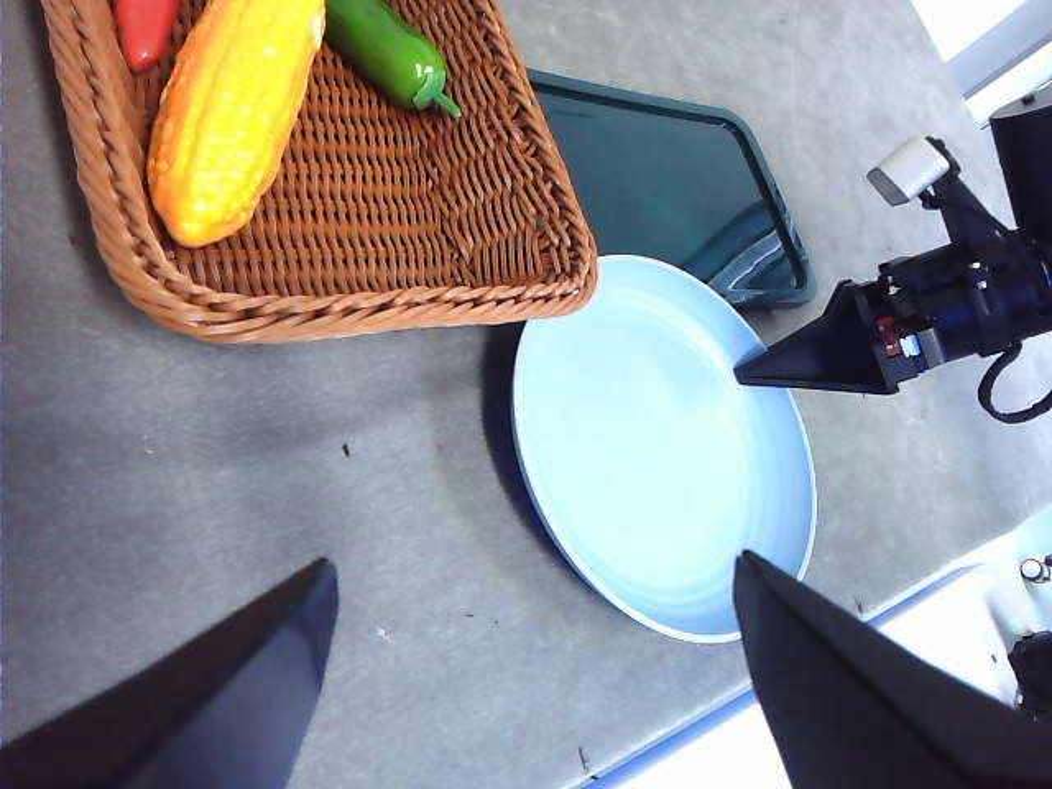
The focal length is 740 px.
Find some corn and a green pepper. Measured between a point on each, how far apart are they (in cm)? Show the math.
Corn: at (229, 107), depth ≈ 27.0 cm
Green pepper: at (393, 53), depth ≈ 34.5 cm
Difference across the image ≈ 7.0 cm
Depth difference = 34.5 − 27.0 = 7.5 cm
Straight-line distance = √(difference across the image² + depth difference²) = √(7.0² + 7.5²) = 10.3 cm
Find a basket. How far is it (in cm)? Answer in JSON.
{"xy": [426, 216], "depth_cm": 35.9}
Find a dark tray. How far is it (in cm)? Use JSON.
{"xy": [658, 181], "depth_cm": 49.5}
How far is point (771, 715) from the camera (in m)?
0.11
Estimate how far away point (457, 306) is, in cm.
28.0
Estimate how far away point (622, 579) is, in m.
0.35
